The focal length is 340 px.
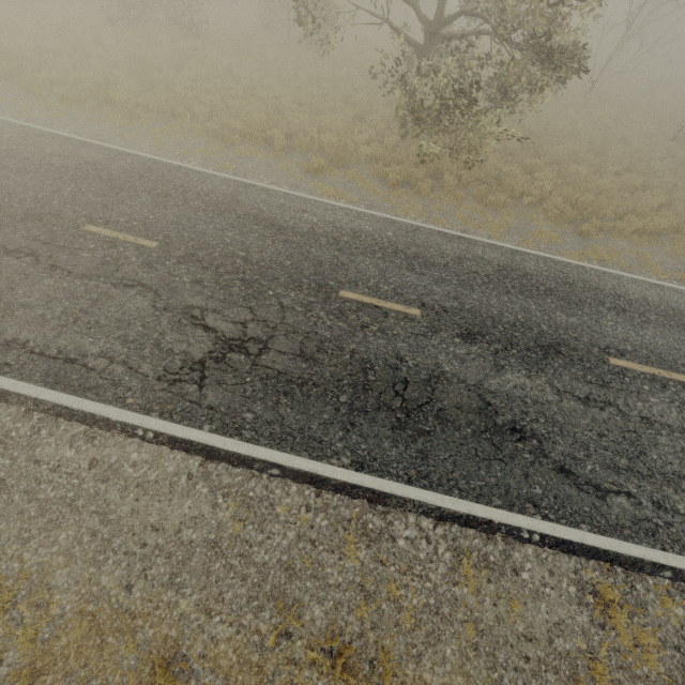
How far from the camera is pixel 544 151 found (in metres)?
15.3

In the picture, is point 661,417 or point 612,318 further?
point 612,318

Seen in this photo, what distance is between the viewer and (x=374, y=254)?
8.34m

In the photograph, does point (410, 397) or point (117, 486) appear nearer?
point (117, 486)

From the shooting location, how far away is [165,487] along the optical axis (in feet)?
15.8

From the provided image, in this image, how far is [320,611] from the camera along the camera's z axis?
4230 millimetres

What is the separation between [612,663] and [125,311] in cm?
891

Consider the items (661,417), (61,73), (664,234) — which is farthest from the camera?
(61,73)

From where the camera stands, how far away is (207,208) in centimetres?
854

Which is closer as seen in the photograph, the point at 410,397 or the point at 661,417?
the point at 410,397

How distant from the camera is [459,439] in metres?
5.68

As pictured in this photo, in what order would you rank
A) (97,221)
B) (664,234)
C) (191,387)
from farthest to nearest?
(664,234), (97,221), (191,387)

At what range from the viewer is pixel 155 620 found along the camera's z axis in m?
3.97

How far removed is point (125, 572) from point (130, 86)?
1595 cm

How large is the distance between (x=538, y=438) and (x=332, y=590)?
4.10m

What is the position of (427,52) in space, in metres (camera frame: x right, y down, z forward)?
(2.84, -9.66, 11.42)

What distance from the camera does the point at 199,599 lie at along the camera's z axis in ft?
13.6

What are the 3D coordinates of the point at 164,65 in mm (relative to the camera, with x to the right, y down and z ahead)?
(-7106, -11032, 13656)

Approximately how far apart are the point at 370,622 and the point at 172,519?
2868mm

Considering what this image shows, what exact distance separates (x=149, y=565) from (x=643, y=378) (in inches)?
364

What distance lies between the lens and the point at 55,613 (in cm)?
389

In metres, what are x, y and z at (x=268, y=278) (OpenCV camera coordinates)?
(-1.58, -1.35, 7.26)

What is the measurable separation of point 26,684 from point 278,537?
260cm
